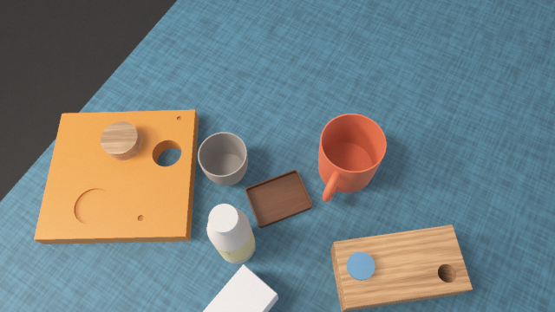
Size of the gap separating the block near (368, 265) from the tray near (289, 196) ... 6.0 centimeters
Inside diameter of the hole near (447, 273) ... 2.0 centimeters
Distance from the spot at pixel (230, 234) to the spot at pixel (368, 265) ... 15.8 centimeters
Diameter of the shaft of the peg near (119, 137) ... 4.9 centimeters
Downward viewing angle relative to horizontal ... 65°
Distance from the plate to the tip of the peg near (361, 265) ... 0.7 centimeters
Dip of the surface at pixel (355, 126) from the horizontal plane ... 89°
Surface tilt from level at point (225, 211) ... 0°
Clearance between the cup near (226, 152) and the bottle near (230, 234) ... 5.0 centimeters
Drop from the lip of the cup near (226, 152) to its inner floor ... 5.0 centimeters
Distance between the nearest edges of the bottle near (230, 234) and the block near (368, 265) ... 9.5 centimeters
